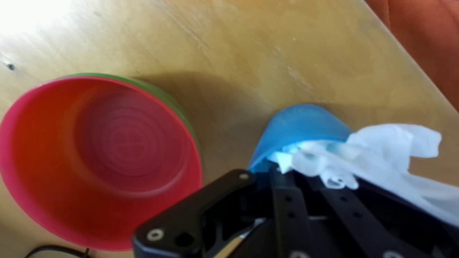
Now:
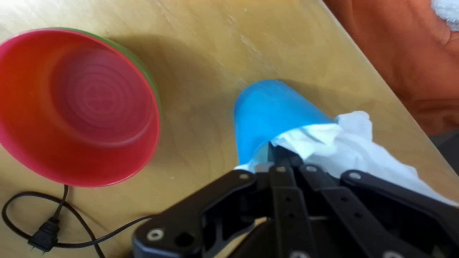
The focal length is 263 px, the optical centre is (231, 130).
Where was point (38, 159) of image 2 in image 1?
[61, 220]
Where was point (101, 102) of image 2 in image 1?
[130, 148]
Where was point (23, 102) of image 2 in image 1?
[45, 154]
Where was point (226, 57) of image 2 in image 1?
[270, 93]
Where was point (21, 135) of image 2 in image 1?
[42, 193]
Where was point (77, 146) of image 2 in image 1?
[103, 198]
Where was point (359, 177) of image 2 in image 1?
on the gripper
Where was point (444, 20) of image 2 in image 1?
out of view
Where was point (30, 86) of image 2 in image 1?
[53, 135]
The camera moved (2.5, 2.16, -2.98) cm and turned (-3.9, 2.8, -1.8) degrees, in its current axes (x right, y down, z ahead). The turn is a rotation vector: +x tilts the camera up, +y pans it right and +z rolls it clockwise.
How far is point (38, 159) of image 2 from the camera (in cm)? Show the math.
Match in image 1: (61, 220)
Lens distortion: small
Corrected for the turn = (61, 220) rotated by (3.9, -2.8, 1.8) degrees = (43, 197)
Disparity in y = 197 - 159 = 38 px
Pixels from centre = 197 - 130 = 67 px
Depth = (focal length · move down - pixels from centre · move ahead) / disparity = (263 · 2.16 - 67 · (-2.98)) / 38 = (568.08 - (-199.66)) / 38 = 767.74 / 38 = 20.2 cm
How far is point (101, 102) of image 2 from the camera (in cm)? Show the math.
Match in image 1: (130, 148)
Lens distortion: small
Corrected for the turn = (130, 148) rotated by (3.9, -2.8, 1.8) degrees = (115, 127)
Disparity in y = 127 - 102 = 25 px
Pixels from centre = 127 - 130 = -3 px
Depth = (focal length · move down - pixels from centre · move ahead) / disparity = (263 · 2.16 - (-3) · (-2.98)) / 25 = (568.08 - 8.94) / 25 = 559.14 / 25 = 22.4 cm
